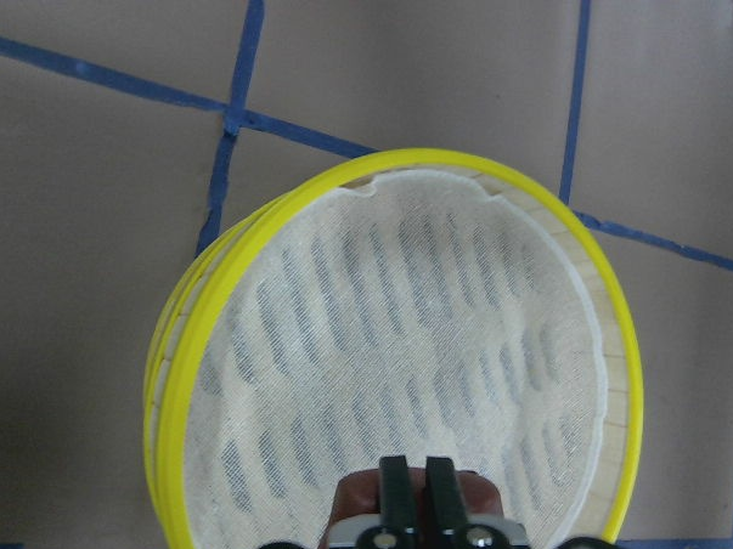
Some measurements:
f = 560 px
The distance separating the bun located at (359, 496) from the fingertips is 16 mm.
